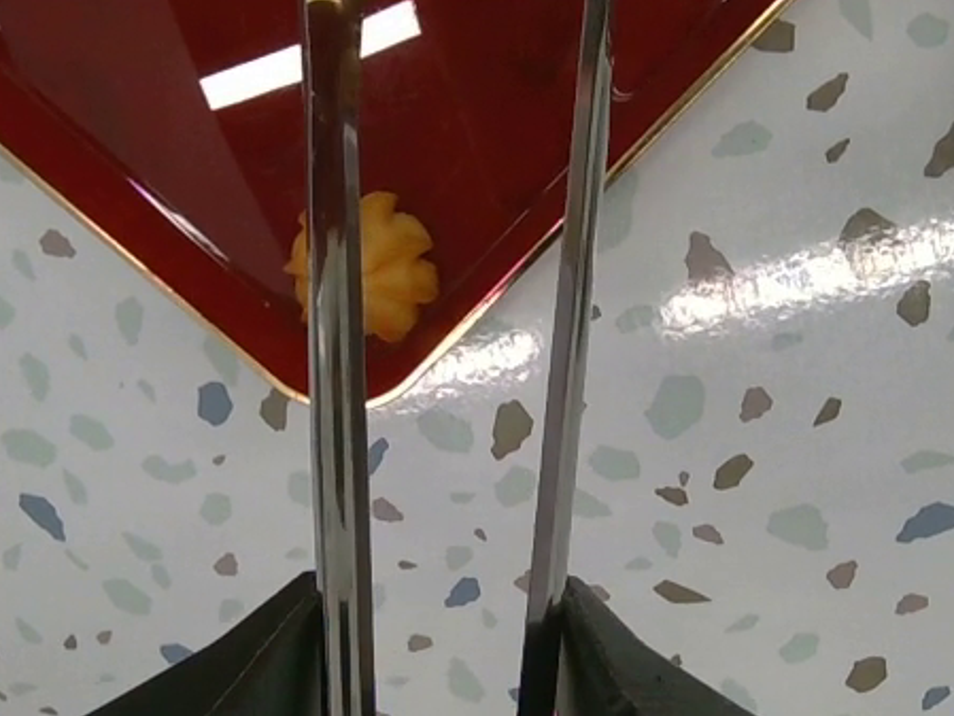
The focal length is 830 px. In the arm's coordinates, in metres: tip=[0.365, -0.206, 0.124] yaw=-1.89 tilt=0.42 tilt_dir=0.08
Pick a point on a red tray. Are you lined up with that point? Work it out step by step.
Red tray: at (115, 83)
Spot straight below the gripper: (518, 375)
Offset right in the picture ≈ -0.111 m
Offset up in the picture ≈ 0.077 m
Picture right, in the arm's axes = (cos(yaw), sin(yaw)) = (cos(-1.89), sin(-1.89)) = (-0.314, -0.949)
Picture up, in the arm's axes = (-sin(yaw), cos(yaw)) = (0.949, -0.314)
Move = offset right × picture right + offset up × picture up = -0.111 × (-0.314, -0.949) + 0.077 × (0.949, -0.314) = (0.108, 0.081) m
Target = tip + move = (0.365, -0.206) + (0.108, 0.081) = (0.473, -0.125) m
Distance to move = √(0.108² + 0.081²) = 0.135 m
Lined up (within 0.02 m)? 0.135 ≥ 0.02, so no
